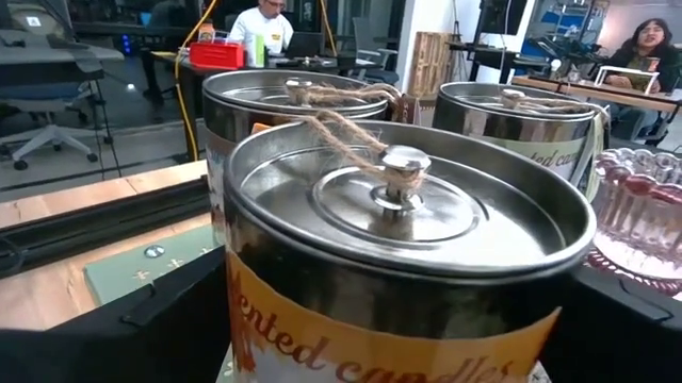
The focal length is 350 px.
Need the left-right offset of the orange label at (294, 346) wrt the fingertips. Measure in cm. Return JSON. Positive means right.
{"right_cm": -2}
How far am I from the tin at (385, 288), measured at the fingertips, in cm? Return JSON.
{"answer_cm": 6}
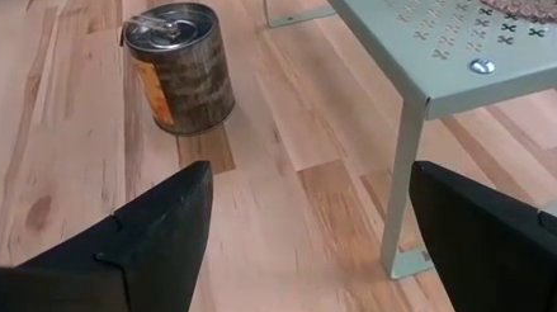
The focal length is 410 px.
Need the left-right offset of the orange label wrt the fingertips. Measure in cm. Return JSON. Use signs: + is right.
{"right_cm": -11}
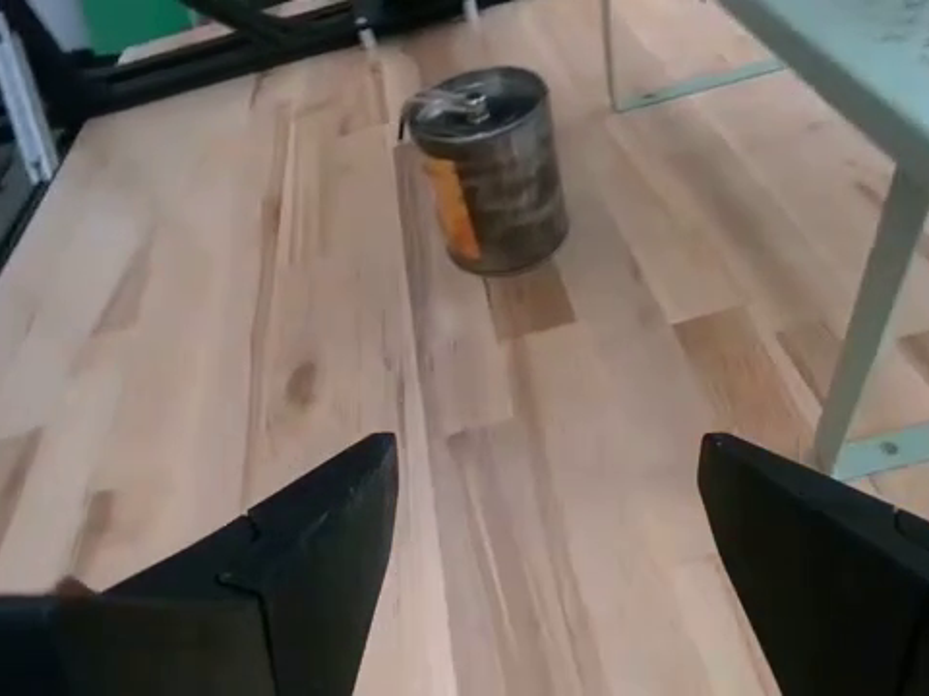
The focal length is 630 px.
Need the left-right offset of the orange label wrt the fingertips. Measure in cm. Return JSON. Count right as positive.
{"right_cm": -4}
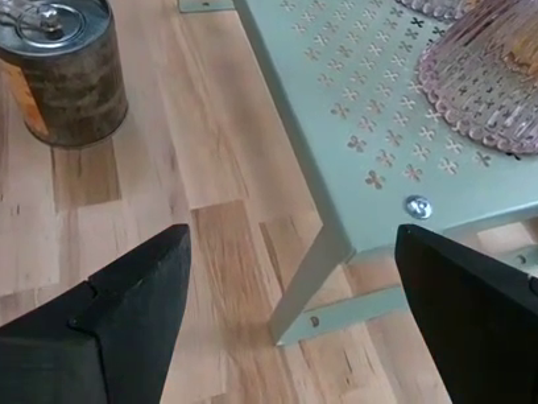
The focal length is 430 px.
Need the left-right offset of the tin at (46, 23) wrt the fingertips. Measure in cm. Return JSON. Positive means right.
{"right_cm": -14}
